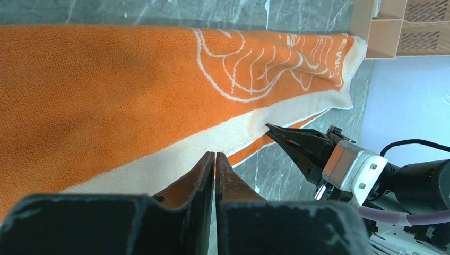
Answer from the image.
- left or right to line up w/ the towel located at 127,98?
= left
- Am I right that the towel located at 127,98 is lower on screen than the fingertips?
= no
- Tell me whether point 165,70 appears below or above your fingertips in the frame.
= above
